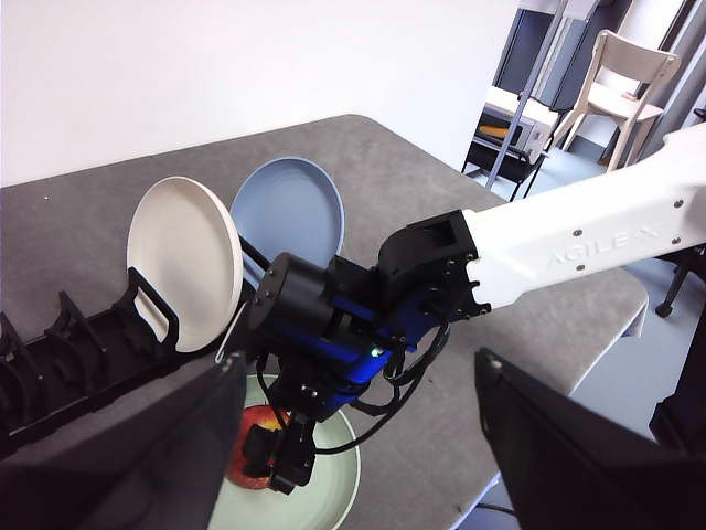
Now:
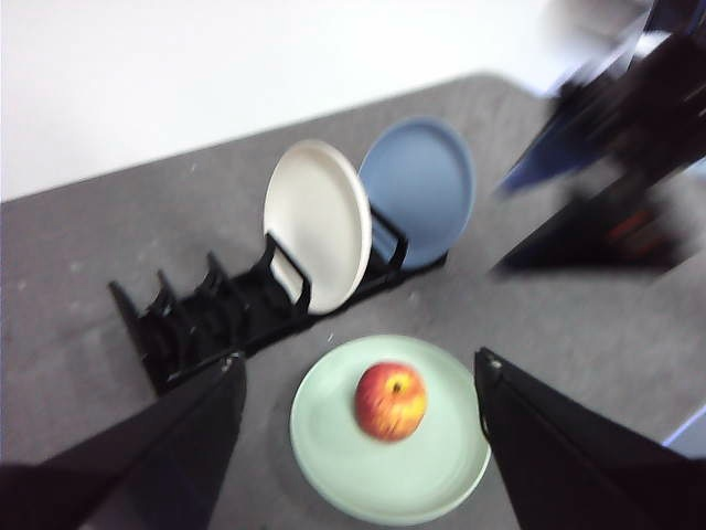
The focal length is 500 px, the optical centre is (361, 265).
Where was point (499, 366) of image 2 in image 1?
on the gripper
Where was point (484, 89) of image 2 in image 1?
[355, 132]
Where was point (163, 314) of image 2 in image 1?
[5, 361]
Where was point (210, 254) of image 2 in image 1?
[62, 294]
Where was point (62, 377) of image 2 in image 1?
out of view
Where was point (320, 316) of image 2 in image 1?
[189, 354]
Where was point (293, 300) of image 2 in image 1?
[159, 340]
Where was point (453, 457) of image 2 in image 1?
[325, 490]
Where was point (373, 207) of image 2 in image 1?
[244, 241]
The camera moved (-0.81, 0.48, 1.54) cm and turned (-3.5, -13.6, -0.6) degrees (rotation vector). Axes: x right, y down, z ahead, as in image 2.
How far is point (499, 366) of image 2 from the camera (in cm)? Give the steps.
In image 1: it moves with the camera, so can't triangulate
Depth ≈ 11.8 cm
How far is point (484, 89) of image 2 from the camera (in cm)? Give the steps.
In image 1: (355, 132)
Lens distortion: small
Without the rotation = (355, 132) rotated by (3.5, 13.6, 0.6) degrees = (478, 95)
Parallax in x = 478 - 484 = -6 px, too small to triangulate
Depth ≈ 111.0 cm
